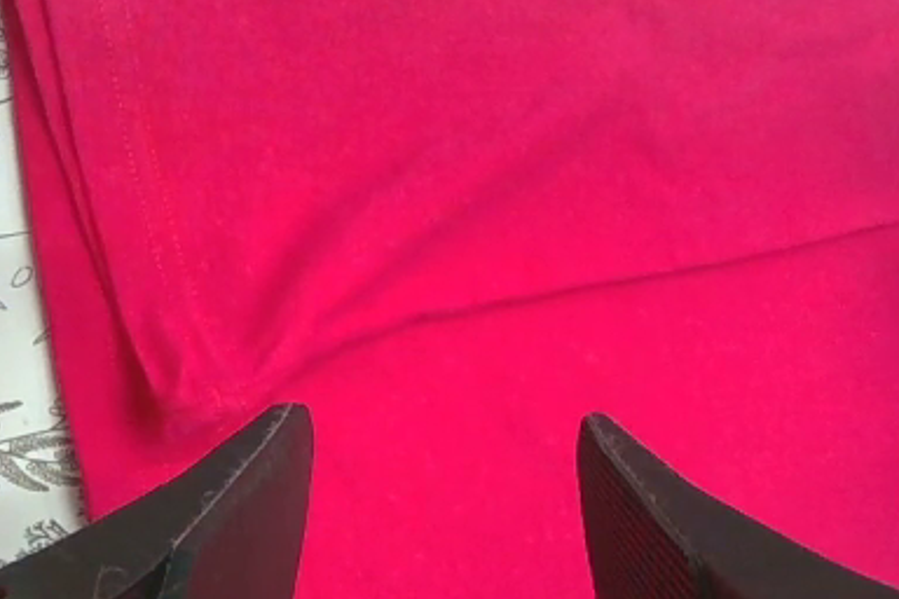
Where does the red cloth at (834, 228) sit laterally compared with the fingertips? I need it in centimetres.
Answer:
right 16.2 centimetres
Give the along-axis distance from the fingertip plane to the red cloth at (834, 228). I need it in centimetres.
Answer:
roughly 19.1 centimetres
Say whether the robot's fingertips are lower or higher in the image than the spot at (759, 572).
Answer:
higher
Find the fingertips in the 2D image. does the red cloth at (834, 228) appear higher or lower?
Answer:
higher
